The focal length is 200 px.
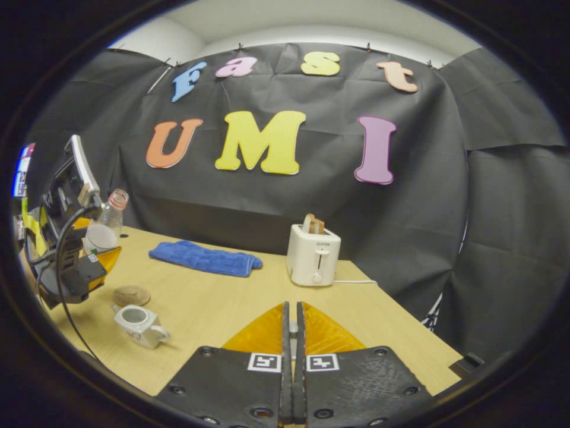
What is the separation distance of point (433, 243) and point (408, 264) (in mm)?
135

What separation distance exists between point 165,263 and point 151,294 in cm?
21.0

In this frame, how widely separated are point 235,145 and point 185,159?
0.832 ft

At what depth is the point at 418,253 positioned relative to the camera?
1.868 ft

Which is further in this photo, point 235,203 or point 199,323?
point 235,203

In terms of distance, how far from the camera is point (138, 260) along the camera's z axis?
46.6 centimetres

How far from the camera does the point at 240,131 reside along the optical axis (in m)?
0.738

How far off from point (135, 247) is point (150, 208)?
11.65 inches

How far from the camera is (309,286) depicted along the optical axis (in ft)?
1.674

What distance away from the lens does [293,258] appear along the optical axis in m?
0.548

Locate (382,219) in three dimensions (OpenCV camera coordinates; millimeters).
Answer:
(367, 20, 651)

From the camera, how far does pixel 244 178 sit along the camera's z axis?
0.750 metres

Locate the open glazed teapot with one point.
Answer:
[140, 324]

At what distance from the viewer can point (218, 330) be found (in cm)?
27.1

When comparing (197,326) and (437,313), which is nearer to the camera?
(197,326)

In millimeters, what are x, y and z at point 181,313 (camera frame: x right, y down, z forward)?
(-215, 226, 295)

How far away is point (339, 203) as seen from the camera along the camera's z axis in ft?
2.253

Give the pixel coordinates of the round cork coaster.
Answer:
[130,295]
